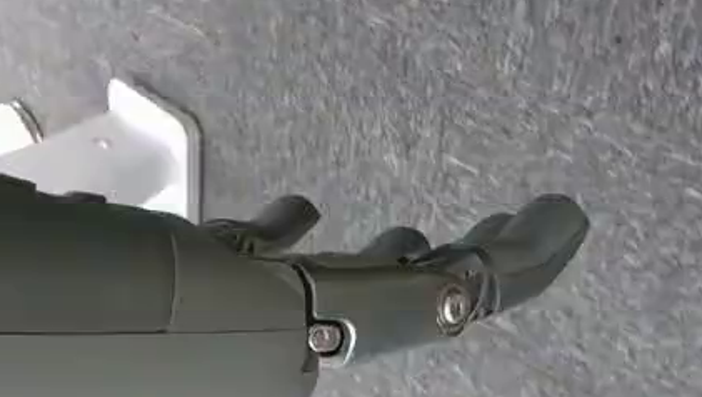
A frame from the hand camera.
The scene depth at the point at column 451, row 227 is 902mm.
Going straight from the point at column 274, row 170 to the point at column 139, row 134 covers 361mm.
The camera is separated from the point at column 354, row 222 by 1034mm.
Of the point at column 416, row 172 and the point at column 139, row 134, the one with the larger depth is the point at column 139, row 134.
The range from the camera to the point at column 39, row 34 is 1644mm.
The vector from the point at column 451, row 227 to the point at column 416, row 172 has a length of 82mm.
The point at column 274, row 170 has a depth from the camera of 1139mm.
